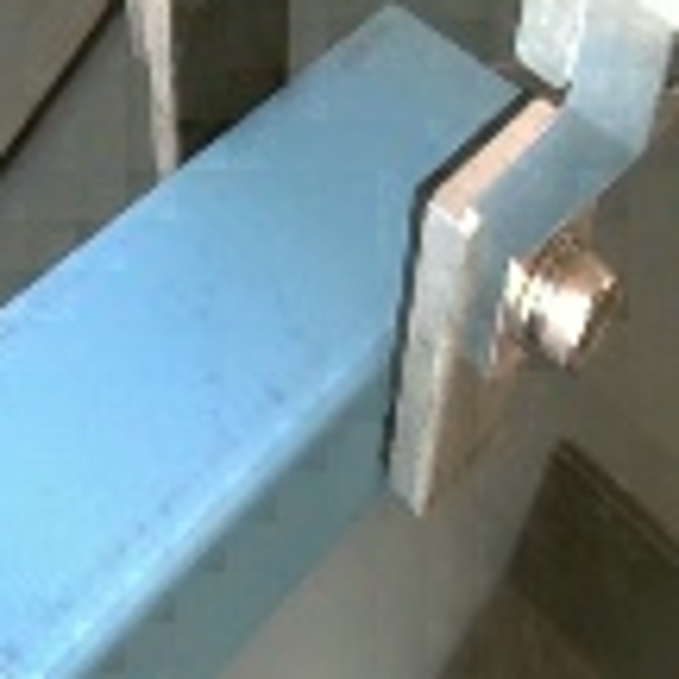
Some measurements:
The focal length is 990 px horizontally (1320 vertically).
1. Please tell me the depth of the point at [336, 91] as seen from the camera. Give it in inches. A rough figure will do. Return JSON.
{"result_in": 6}
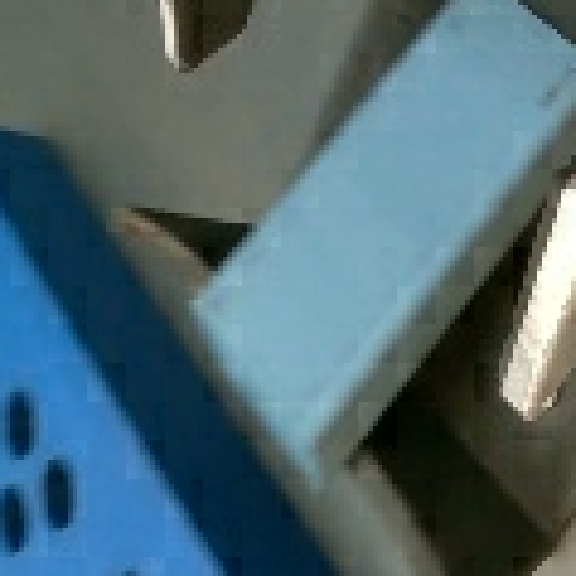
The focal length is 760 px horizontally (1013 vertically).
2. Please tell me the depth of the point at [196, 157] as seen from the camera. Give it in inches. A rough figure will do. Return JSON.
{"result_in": 11}
